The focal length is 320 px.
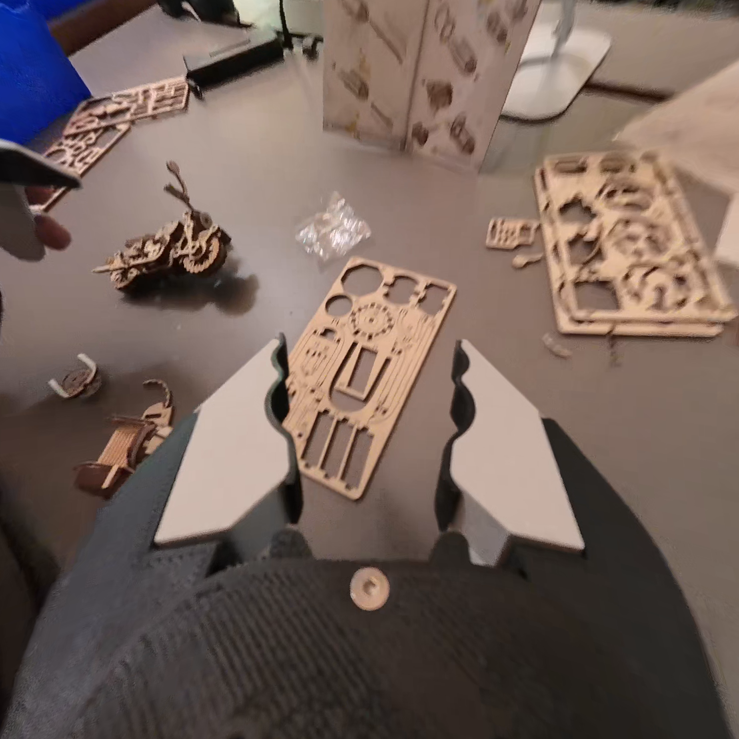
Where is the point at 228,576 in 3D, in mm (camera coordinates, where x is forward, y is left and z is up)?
(52, 22, -33)

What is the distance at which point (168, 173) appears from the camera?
1.188ft

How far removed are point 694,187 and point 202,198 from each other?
0.435m

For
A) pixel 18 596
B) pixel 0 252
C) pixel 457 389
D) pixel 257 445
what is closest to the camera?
pixel 257 445

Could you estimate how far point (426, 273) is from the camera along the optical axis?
0.252m

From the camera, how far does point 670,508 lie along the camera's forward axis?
0.164 meters

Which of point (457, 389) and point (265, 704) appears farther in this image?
point (457, 389)

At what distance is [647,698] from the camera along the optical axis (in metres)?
0.040

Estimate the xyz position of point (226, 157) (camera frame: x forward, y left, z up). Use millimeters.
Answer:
(359, 160, 237)

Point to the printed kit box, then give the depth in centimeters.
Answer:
[424,65], 27.0 centimeters

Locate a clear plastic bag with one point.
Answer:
[333,229]

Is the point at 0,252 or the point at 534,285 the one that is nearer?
the point at 534,285

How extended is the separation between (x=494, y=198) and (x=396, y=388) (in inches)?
7.56

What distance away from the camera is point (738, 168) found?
0.814 feet

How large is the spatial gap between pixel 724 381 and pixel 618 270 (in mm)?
90

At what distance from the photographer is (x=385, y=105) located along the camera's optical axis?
0.298 metres

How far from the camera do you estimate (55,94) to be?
441 millimetres

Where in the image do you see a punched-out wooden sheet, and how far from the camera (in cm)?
(366, 376), 22.2 cm

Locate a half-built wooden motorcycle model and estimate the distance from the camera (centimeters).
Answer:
(171, 248), 26.0 centimeters

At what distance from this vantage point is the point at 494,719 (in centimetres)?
3.9

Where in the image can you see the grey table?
[600, 406]

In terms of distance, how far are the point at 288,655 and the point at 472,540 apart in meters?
0.043
